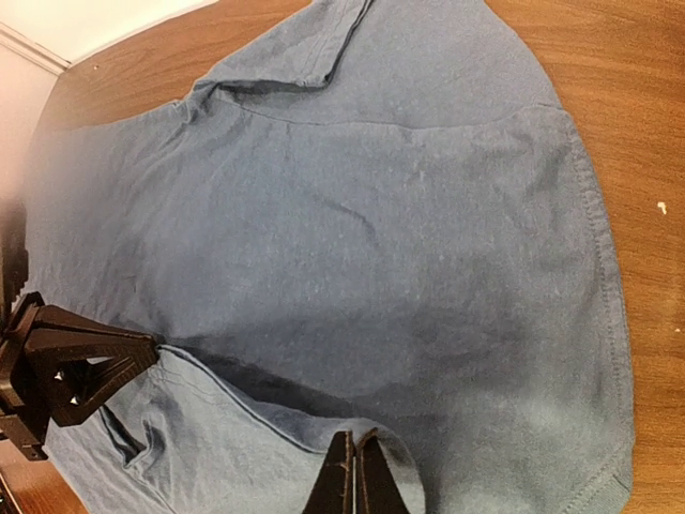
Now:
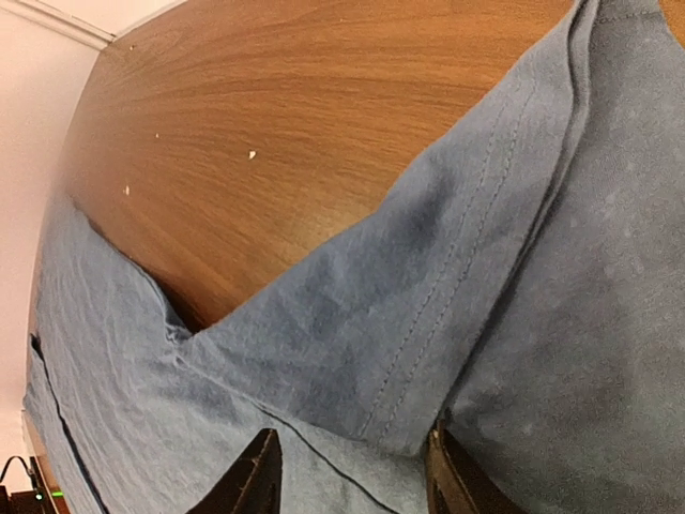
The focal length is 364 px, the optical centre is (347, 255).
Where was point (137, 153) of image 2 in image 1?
[110, 138]
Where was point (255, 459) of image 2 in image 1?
on the gripper
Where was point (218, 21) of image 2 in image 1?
[174, 43]
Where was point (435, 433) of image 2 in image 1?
on the gripper
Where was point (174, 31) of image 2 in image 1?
[137, 52]
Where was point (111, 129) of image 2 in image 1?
[82, 129]
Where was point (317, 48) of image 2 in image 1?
hidden
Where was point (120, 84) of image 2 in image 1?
[87, 95]
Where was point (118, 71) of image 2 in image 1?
[83, 87]
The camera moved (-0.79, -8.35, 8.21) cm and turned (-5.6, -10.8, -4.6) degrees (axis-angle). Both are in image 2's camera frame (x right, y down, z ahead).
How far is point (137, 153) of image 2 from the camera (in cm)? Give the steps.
Match in image 1: (110, 138)
Lens distortion: too large to triangulate
Estimated depth: about 22.8 cm
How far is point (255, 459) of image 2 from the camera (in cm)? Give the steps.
Match in image 1: it moves with the camera, so can't triangulate
Estimated depth: about 7.4 cm
